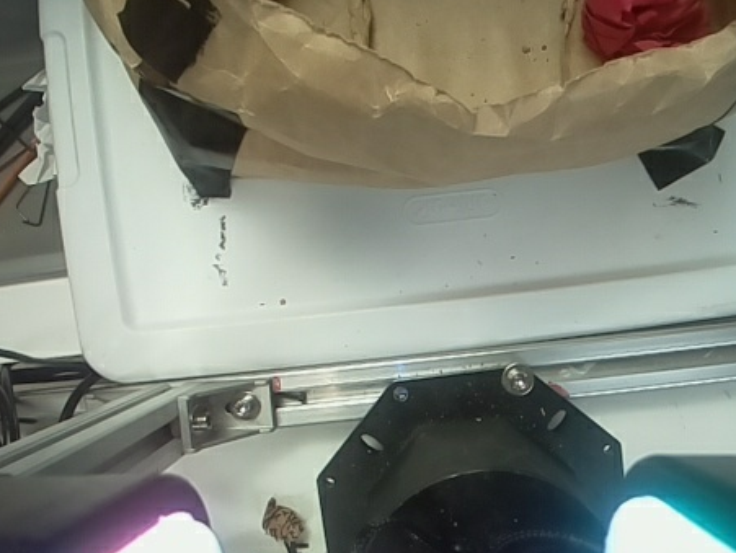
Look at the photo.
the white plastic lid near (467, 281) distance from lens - 28.0 cm.
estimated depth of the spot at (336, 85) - 15.6 cm.
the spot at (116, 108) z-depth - 30.6 cm.
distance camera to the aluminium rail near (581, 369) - 27.5 cm.
